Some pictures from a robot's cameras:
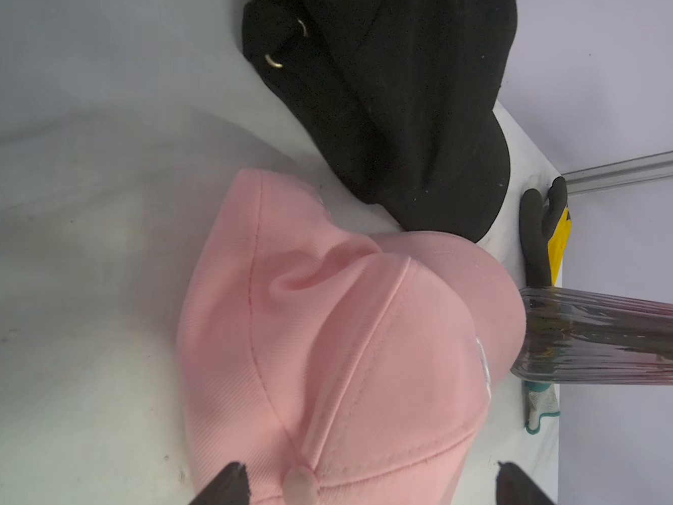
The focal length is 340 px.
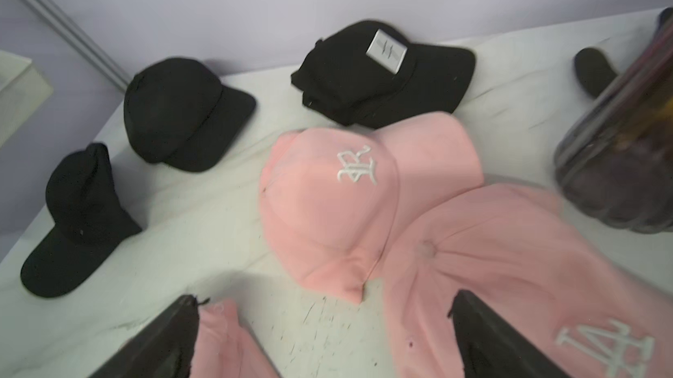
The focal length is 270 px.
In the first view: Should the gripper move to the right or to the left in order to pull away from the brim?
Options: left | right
left
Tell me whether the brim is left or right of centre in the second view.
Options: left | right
left
